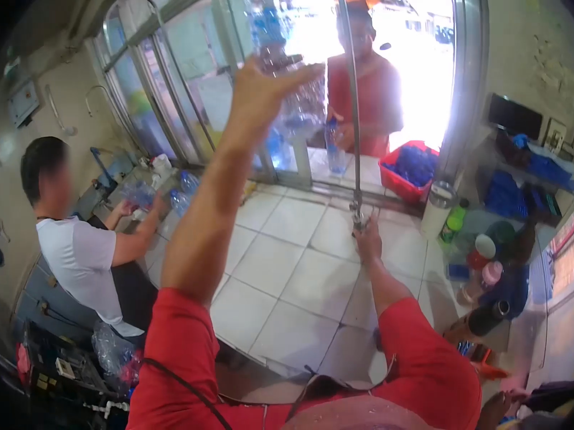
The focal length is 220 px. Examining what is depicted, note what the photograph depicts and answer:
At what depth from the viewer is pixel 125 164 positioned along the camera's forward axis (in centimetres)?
157.4

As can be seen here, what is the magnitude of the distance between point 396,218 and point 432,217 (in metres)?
0.149

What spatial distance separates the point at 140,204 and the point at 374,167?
46.00 inches

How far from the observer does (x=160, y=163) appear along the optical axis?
1253 millimetres

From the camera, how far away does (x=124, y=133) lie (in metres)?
1.367

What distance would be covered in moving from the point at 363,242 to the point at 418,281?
8.72 inches

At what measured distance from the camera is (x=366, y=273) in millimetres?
615

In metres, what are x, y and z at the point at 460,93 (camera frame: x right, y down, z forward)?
(0.427, -0.303, 0.357)

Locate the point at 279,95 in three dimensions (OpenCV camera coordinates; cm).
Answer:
(-0.8, -12.0, 19.9)

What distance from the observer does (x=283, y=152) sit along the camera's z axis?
3.206 ft

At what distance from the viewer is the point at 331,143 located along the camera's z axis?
851 mm

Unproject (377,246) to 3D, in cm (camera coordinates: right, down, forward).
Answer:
(27.7, 9.7, 63.2)

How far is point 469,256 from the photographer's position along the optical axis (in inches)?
20.92

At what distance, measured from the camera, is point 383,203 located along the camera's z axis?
78.6 centimetres

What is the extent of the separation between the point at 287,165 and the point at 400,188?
520 millimetres

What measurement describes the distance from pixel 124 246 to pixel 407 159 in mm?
1176

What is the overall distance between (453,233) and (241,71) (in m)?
0.702

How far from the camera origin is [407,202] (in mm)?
746
